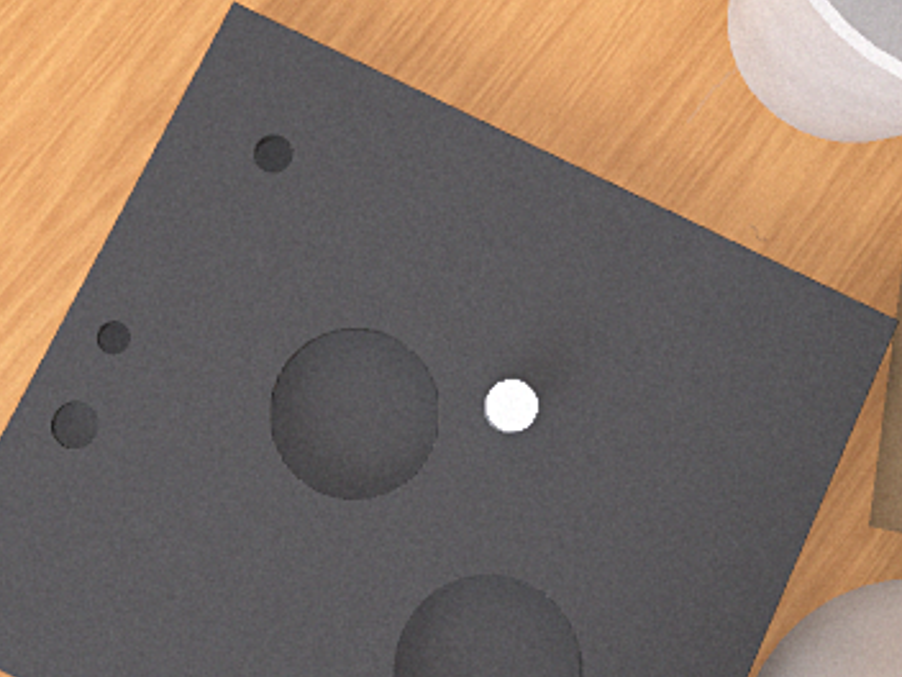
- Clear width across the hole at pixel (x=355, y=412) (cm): 4.0 centimetres
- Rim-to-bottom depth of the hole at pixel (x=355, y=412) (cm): 0.7 centimetres
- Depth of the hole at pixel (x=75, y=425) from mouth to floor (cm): 0.4 centimetres
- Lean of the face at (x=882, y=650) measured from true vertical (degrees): 0°
